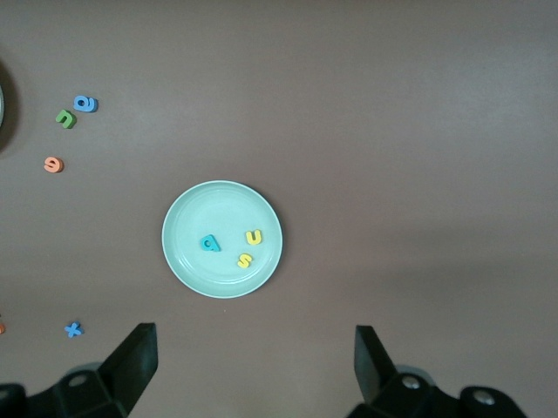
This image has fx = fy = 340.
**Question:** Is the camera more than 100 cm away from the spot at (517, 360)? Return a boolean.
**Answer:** false

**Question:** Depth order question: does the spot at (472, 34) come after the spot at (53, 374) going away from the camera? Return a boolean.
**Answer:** false

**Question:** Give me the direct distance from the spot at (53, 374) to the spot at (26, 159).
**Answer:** 40.2 cm

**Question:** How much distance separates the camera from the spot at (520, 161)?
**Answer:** 54.0 cm

